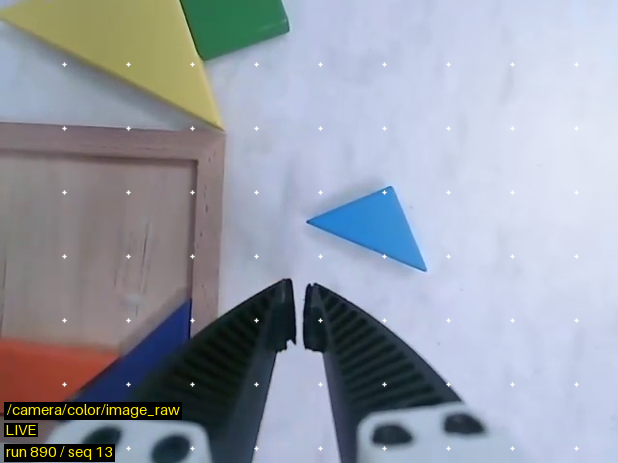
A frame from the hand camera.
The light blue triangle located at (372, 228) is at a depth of 16.2 cm.
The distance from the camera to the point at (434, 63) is 16.8 cm.
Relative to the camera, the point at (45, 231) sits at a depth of 16.9 cm.
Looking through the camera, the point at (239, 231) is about 16.9 cm away.
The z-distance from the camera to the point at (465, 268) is 16.9 cm.
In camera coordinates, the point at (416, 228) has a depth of 16.9 cm.
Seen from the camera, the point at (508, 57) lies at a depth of 16.8 cm.
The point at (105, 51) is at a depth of 16.0 cm.
